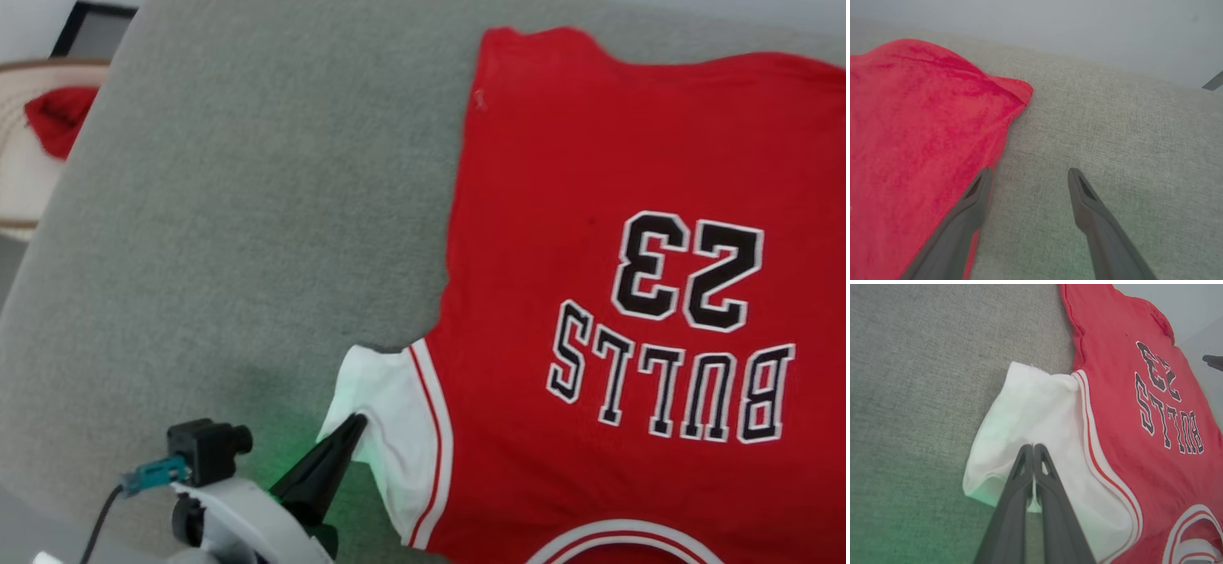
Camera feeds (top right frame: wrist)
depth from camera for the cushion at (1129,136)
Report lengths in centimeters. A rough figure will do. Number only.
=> 18
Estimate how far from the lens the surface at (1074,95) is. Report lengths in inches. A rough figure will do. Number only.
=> 8
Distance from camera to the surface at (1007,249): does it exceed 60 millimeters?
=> yes
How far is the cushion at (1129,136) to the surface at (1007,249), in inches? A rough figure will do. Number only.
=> 5
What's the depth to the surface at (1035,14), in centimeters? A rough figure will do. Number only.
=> 33
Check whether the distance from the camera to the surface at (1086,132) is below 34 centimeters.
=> yes
